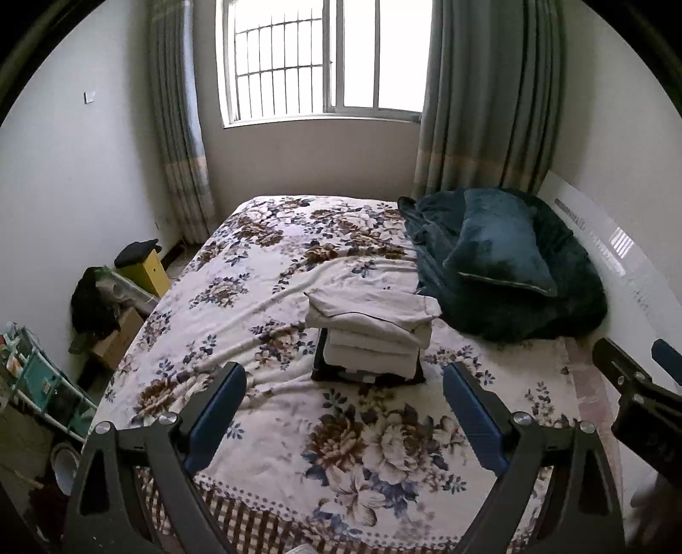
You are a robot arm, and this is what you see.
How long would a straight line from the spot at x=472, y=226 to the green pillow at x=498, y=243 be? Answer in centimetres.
15.4 centimeters
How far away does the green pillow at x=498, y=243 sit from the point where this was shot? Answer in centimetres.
77.1 centimeters
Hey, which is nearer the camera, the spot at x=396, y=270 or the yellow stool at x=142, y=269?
the spot at x=396, y=270
